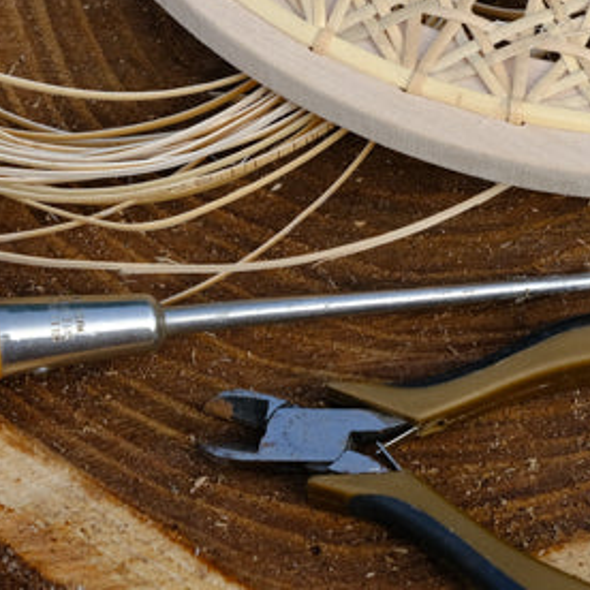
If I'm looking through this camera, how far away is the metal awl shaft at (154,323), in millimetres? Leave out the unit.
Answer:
458
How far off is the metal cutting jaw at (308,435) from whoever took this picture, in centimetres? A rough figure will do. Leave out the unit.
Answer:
45
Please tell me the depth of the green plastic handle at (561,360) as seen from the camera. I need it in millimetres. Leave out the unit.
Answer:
460
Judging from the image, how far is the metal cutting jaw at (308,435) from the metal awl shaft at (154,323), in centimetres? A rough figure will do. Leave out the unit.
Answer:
3
